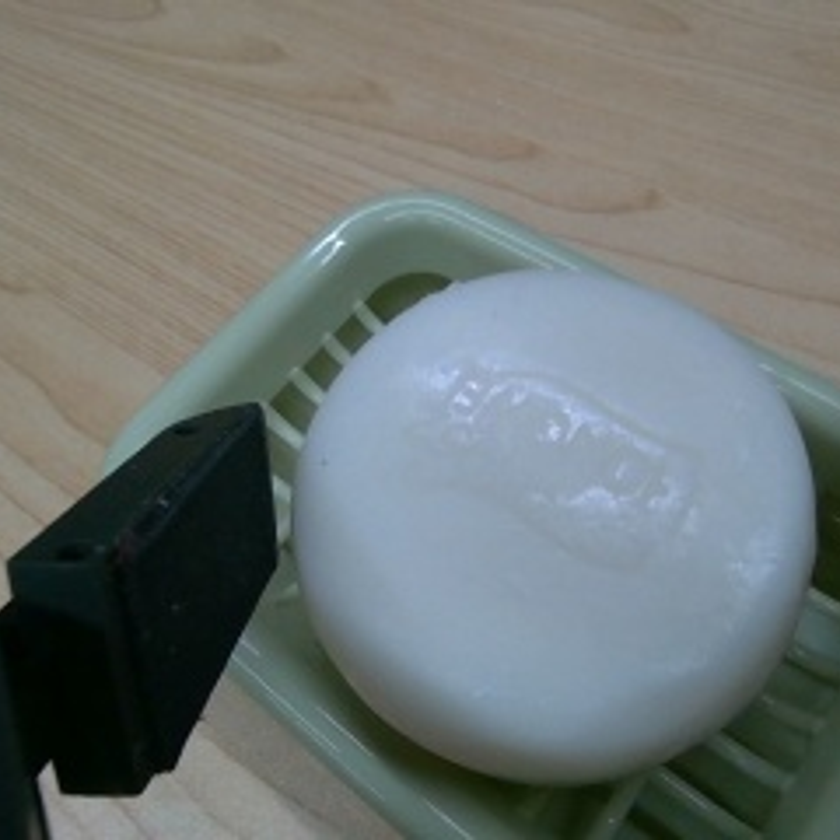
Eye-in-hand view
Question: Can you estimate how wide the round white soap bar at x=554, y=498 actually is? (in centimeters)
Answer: Just about 6.1 centimeters.

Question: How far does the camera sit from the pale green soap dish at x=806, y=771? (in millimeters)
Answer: Roughly 96 millimeters.

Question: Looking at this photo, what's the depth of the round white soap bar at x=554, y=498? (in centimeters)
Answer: Approximately 8.8 centimeters.

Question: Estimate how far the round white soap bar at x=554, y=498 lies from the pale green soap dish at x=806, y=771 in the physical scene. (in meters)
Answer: Just about 0.048 meters.

